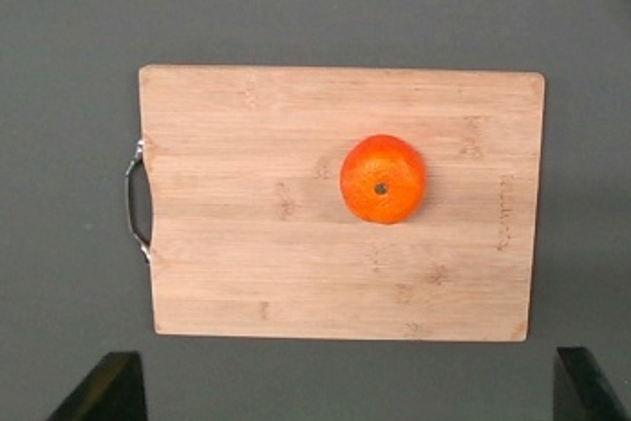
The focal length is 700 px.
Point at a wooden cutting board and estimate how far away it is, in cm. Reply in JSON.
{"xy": [259, 253], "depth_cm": 60.4}
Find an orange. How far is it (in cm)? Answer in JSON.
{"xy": [384, 172], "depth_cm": 53.4}
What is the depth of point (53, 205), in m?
0.604
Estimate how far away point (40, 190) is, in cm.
60.1
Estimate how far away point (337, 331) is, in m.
0.620
